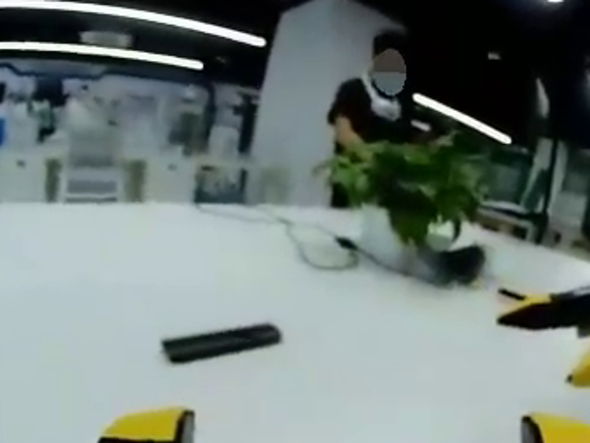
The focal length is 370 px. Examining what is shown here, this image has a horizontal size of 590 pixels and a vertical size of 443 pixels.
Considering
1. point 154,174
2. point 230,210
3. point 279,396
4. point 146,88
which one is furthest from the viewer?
point 146,88

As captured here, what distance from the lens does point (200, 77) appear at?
3696 mm

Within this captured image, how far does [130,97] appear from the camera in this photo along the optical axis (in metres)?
3.439

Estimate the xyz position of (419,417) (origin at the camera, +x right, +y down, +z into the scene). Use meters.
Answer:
(0.120, 0.201, 0.325)

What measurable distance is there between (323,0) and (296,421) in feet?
11.557

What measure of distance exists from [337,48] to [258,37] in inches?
51.30

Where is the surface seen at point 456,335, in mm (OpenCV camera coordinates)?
(245, 178, 517)

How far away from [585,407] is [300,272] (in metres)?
0.552

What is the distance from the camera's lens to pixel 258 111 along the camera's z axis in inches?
145.13

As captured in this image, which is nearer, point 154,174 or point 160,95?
point 154,174

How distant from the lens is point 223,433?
0.283 meters

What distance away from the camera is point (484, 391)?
36.9 cm

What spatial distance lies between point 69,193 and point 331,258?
7.586 feet

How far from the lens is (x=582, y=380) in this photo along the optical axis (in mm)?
150

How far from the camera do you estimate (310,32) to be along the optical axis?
313.7 cm

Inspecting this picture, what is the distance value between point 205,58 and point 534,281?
3.818m

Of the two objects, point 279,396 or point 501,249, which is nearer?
point 279,396

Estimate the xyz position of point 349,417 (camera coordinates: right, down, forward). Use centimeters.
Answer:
(4.7, 19.0, 32.3)

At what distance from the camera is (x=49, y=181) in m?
2.235

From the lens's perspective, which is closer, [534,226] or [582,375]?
[582,375]

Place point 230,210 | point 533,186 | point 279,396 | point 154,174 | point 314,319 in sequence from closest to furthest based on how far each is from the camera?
point 279,396 → point 314,319 → point 230,210 → point 533,186 → point 154,174

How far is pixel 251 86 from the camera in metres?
3.866

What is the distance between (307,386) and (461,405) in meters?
0.172
